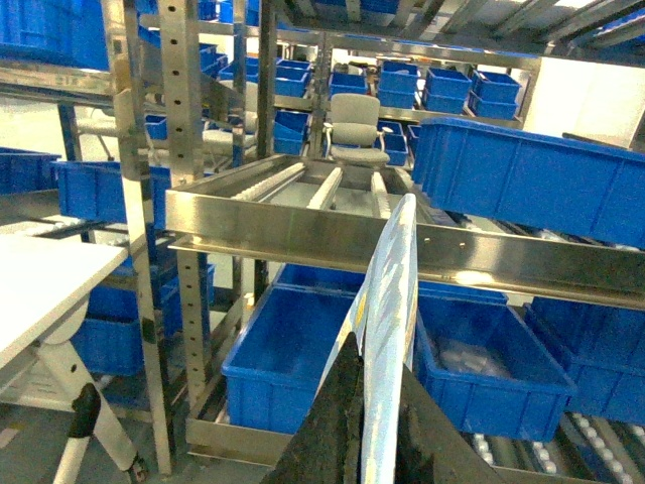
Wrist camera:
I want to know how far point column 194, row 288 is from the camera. About 92.2 cm.
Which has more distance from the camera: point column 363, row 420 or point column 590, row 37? It's point column 590, row 37.
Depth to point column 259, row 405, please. Around 91.3 cm.
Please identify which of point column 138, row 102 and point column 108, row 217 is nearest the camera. Point column 138, row 102 is the nearer one.
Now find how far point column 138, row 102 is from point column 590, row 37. It's about 129.5 cm.
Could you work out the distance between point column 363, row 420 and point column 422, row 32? Best guess: 144.0 cm.
